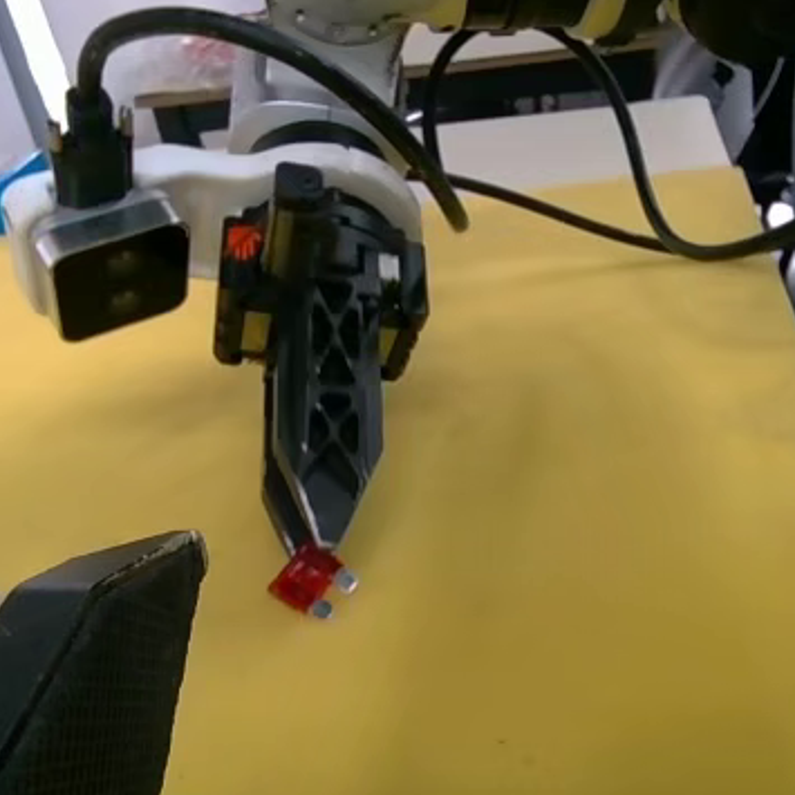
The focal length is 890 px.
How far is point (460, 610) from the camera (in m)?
0.224
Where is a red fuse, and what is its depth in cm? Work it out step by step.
Location: (303, 583)
Endpoints: (295, 607), (334, 559)
Size in pixels = √((334 − 295)² + (607 − 559)²) = 62 px
Real size ≈ 1.7 cm
Depth = focal length × real size / size in pixels = 890 × 1.7 / 62 = 24.4 cm
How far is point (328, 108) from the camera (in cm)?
27.7
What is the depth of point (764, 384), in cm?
29.7
